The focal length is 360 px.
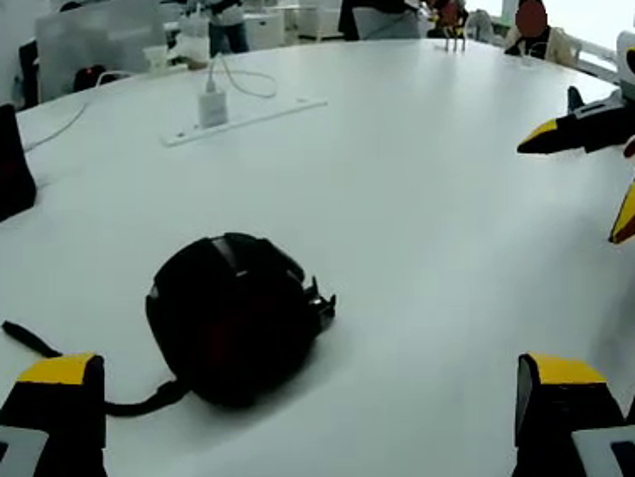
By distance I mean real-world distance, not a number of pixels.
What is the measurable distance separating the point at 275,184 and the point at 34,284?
28.0 centimetres

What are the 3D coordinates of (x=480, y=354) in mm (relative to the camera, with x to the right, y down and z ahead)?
(110, 82, 218)

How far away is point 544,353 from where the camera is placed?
211 mm

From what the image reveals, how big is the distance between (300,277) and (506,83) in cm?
98.2

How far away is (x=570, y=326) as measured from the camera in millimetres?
225

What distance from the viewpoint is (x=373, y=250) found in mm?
306

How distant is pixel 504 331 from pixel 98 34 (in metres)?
1.261

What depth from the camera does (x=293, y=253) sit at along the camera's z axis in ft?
0.995

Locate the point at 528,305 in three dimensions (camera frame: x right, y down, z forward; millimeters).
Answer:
(167, 59, 247)

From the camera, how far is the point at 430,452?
169mm

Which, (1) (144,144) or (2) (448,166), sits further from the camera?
(1) (144,144)

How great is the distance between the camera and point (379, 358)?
0.223 meters

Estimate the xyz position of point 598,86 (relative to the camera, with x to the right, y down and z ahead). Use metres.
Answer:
(1.204, -0.600, 1.061)

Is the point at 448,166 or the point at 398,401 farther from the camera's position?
the point at 448,166

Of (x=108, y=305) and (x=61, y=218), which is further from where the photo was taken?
(x=61, y=218)

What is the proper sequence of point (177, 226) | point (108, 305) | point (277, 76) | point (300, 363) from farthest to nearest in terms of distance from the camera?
1. point (277, 76)
2. point (177, 226)
3. point (108, 305)
4. point (300, 363)

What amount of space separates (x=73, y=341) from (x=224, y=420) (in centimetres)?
13.5

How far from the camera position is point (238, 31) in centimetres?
263.9

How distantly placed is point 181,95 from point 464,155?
58.7 centimetres

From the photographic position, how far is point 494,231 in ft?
1.062

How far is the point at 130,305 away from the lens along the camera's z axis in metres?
0.251

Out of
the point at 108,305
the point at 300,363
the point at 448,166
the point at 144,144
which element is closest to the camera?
the point at 300,363

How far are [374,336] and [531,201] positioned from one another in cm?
27.1
